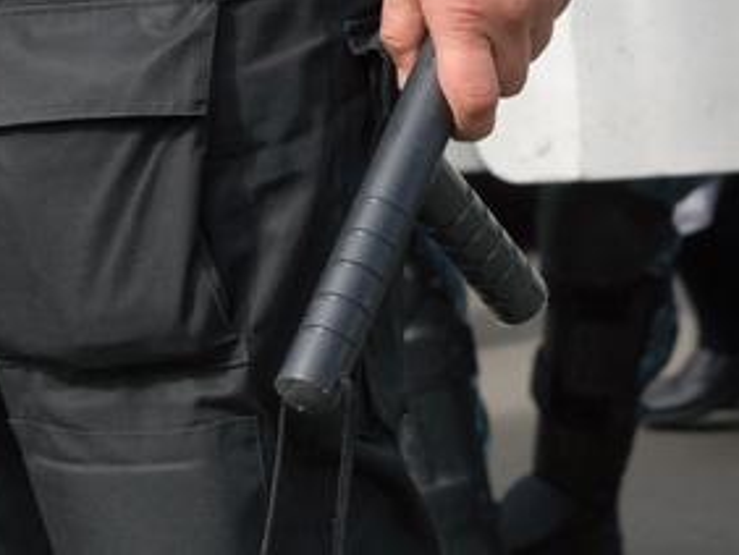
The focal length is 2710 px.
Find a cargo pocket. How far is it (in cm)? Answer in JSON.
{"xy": [77, 176], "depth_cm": 137.8}
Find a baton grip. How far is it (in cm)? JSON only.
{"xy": [391, 239], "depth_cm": 133.7}
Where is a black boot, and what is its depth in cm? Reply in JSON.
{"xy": [732, 383], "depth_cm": 323.6}
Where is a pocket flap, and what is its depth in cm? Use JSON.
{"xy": [64, 61], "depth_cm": 138.1}
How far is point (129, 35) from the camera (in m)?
1.381
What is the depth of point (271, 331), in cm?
139.6
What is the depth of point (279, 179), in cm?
140.0
